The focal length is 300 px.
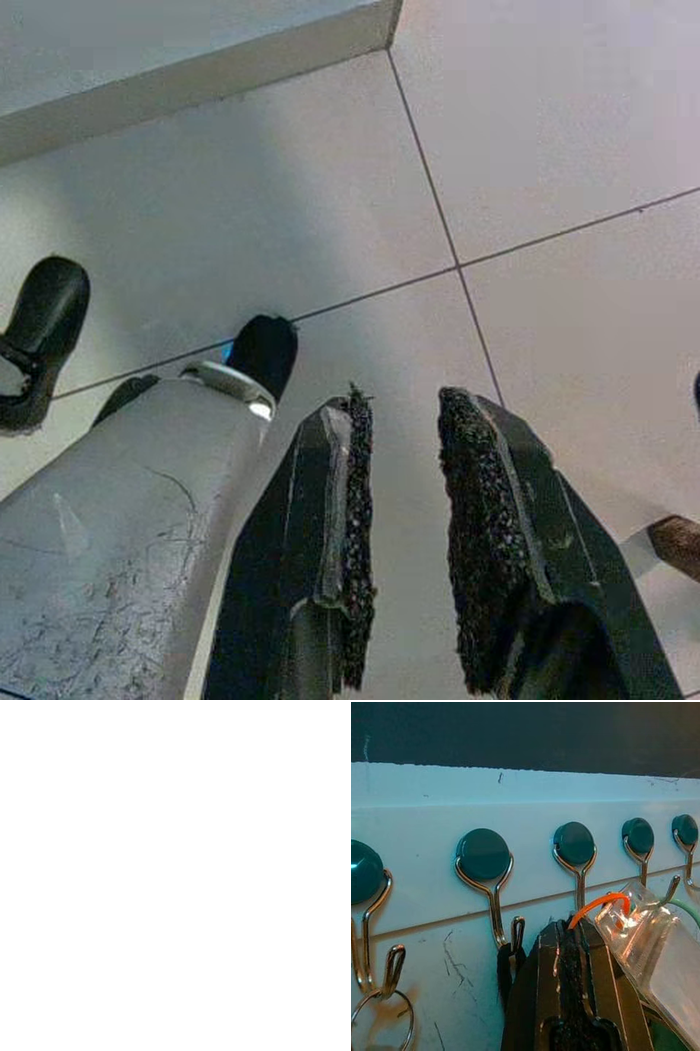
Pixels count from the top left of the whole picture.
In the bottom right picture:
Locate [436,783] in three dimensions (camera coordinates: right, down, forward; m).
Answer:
(-0.034, -0.035, 0.113)

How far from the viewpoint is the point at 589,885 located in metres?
0.129

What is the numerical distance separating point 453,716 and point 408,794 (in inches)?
1.64

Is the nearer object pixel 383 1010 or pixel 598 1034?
pixel 598 1034

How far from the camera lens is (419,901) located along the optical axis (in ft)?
0.318

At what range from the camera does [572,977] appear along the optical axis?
78mm

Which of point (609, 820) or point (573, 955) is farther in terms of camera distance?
point (609, 820)

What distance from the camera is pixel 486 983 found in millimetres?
104

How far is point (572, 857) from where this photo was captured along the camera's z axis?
0.426 ft

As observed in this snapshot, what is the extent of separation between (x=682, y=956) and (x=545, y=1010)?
72mm

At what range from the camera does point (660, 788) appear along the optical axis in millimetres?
181

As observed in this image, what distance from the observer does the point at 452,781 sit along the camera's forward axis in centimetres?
11.6

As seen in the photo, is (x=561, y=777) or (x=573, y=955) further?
(x=561, y=777)

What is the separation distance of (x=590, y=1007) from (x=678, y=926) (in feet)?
0.210

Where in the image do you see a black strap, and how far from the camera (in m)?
[509, 953], 0.106 m

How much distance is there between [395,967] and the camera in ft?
0.301

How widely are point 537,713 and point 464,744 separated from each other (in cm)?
4.5

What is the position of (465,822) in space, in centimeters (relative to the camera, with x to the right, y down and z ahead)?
(-2.3, -2.0, 11.2)
